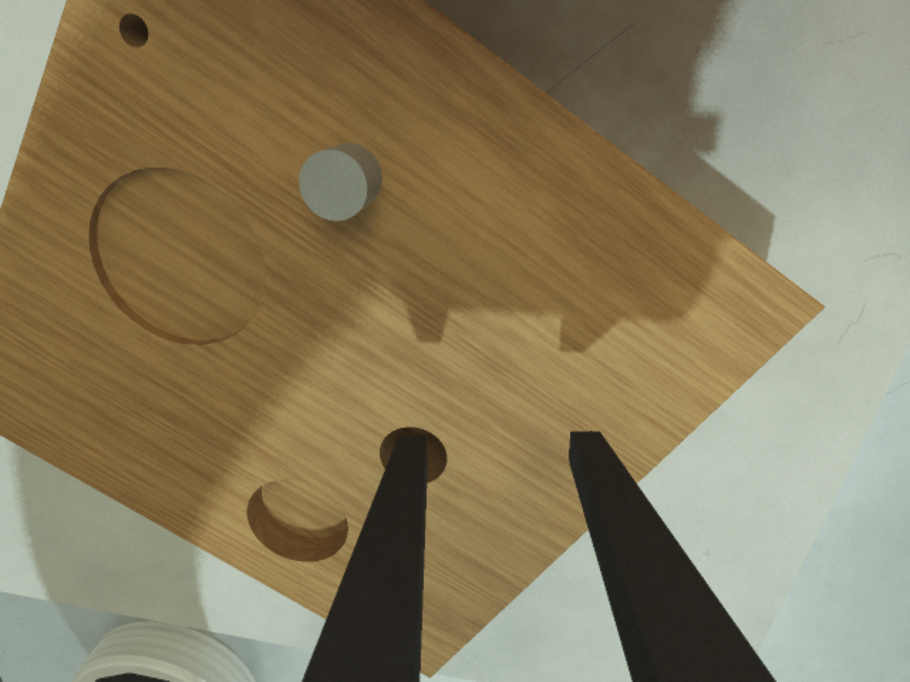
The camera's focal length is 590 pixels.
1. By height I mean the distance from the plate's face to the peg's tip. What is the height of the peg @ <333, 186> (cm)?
1.6
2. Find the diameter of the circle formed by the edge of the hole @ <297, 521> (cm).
3.5
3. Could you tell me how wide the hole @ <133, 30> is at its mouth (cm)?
0.7
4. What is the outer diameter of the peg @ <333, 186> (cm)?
1.6
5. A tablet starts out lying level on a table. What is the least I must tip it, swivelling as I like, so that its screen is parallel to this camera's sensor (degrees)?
25
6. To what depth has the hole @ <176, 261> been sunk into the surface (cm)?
0.4
